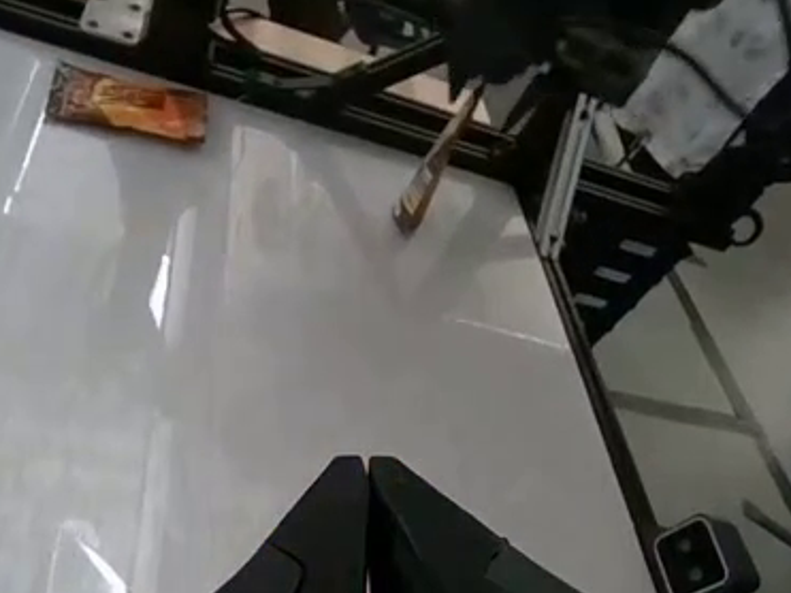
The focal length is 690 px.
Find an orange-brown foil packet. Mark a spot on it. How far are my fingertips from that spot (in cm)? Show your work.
Where the fingertips would meet: pixel (371, 491), depth ~ 11.0 cm
Orange-brown foil packet: pixel (97, 99), depth ~ 54.9 cm
Ahead = object depth - fingertip depth = 54.9 - 11.0 = 43.9 cm
Right of the fingertips ~ -17.8 cm
Down from the fingertips ~ -23.6 cm
Distance = sqrt(ahead**2 + right**2 + down**2) = sqrt(43.9**2 + (-17.8)**2 + (-23.6)**2) = 52.9 cm
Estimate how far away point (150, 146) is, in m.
0.544
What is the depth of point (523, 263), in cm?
62.5
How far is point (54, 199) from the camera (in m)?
0.473
